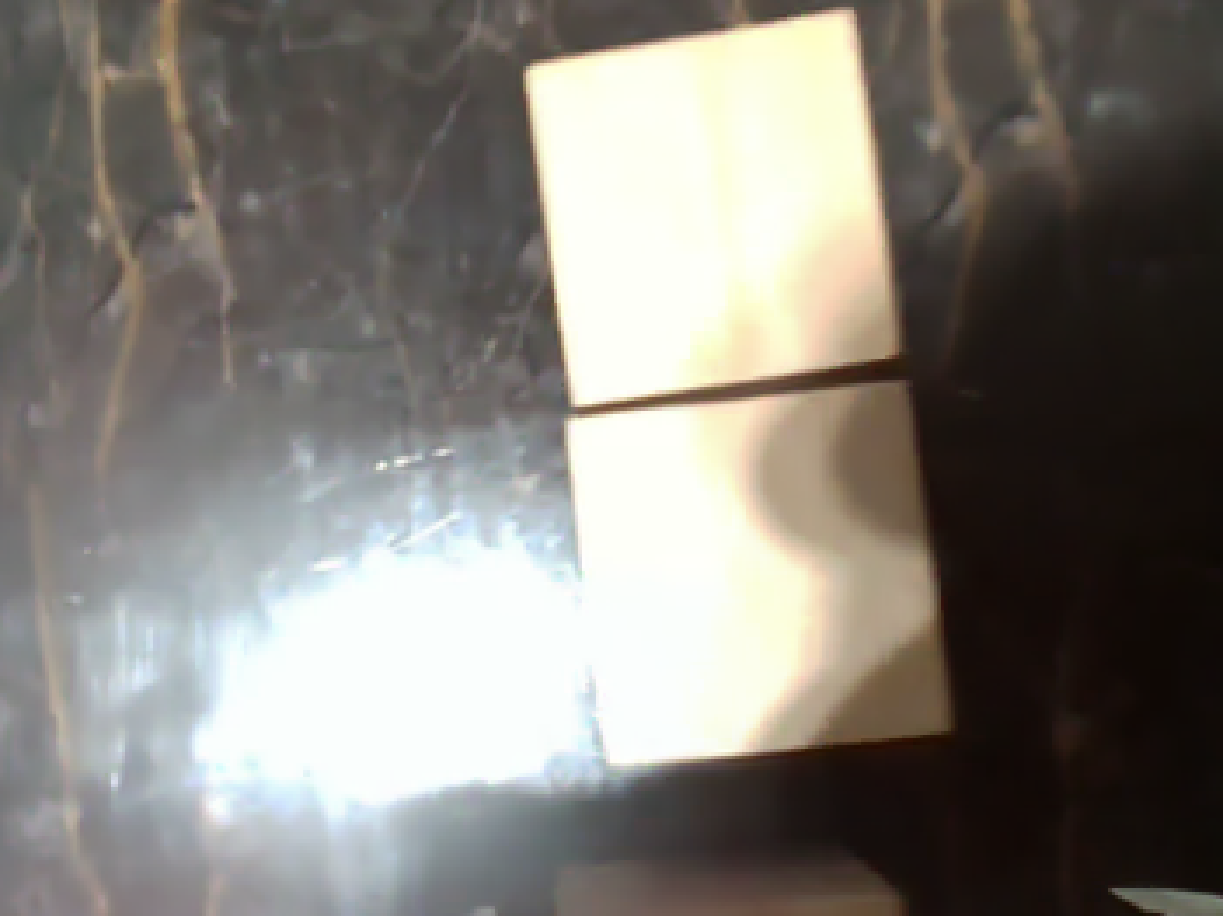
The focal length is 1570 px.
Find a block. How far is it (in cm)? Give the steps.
Pixel: (698, 130)
Edges: (685, 39), (741, 382)
Span in pixels = sqrt((741 - 685)^2 + (382 - 39)^2) = 348 px
Actual span: about 5.0 cm
Distance from the camera = focal length * actual span / span in pixels = 1570 * 5.0 / 348 = 22.6 cm
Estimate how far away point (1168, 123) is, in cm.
27.0
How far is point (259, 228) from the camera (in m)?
0.278
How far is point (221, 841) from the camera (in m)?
0.275
